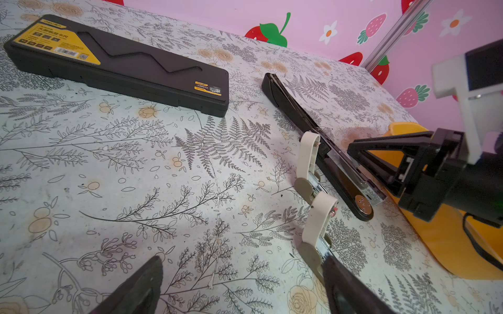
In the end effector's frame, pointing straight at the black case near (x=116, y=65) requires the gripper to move up.
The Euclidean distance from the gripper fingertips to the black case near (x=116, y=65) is 10.5 in.
